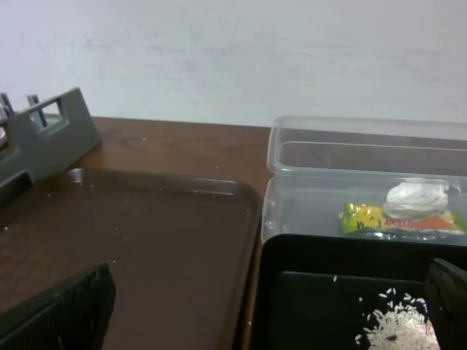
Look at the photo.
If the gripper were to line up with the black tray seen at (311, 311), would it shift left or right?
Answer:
right
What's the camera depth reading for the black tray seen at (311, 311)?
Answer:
10.8 in
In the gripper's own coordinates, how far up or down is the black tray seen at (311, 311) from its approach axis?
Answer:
down by 6.0 in
